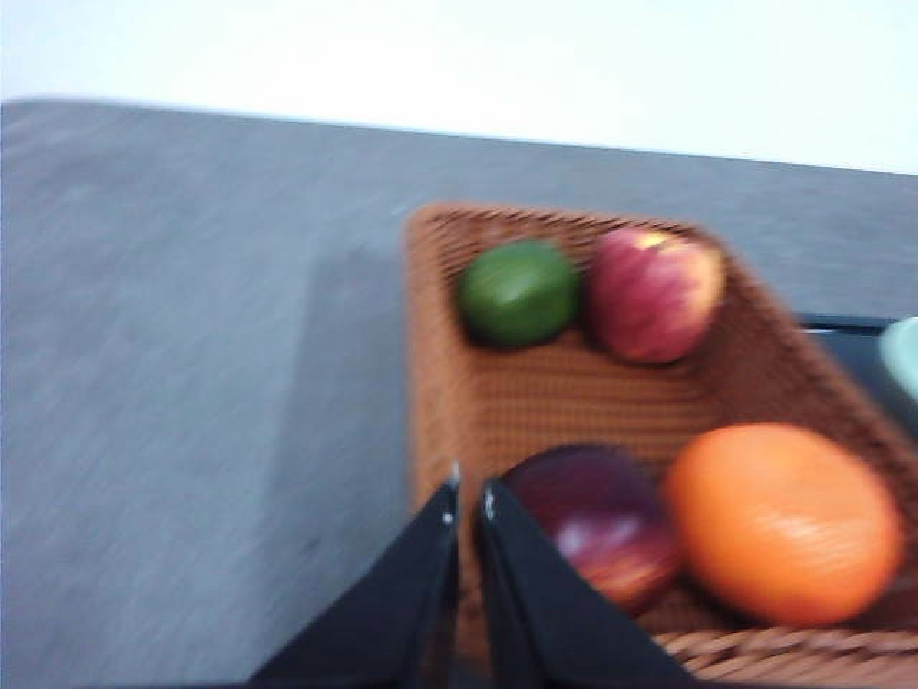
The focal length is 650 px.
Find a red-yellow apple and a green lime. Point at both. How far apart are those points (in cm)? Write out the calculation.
Red-yellow apple: pixel (654, 287), depth ≈ 33.6 cm
Green lime: pixel (521, 287), depth ≈ 34.1 cm
Gap in the image plane ≈ 6.8 cm
Depth gap = 34.1 - 33.6 = 0.5 cm
Total distance = sqrt(gap in the image plane^2 + depth gap^2) = sqrt(6.8^2 + 0.5^2) = 6.8 cm
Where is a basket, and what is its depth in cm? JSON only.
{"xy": [489, 408], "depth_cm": 32.8}
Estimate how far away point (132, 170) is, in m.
0.53
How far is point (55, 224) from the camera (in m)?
0.45
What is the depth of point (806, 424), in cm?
29.8
